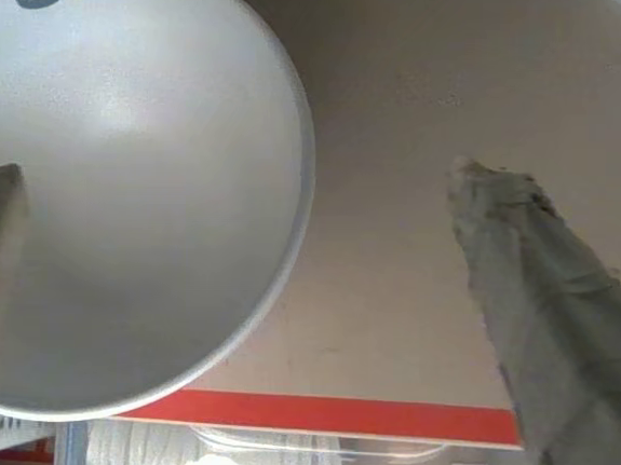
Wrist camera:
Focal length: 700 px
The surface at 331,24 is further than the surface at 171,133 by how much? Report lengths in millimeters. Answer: Approximately 35 millimetres.
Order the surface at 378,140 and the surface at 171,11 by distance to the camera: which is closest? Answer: The surface at 171,11.
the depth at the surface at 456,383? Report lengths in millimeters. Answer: Approximately 212 millimetres.
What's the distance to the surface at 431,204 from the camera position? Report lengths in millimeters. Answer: Approximately 225 millimetres.
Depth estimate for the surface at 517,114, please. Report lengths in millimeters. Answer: Approximately 231 millimetres.
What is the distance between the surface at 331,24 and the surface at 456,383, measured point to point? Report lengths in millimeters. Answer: Approximately 123 millimetres.
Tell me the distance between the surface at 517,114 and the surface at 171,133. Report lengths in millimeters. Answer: Approximately 109 millimetres.
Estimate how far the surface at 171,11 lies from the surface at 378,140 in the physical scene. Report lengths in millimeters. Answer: Approximately 82 millimetres.
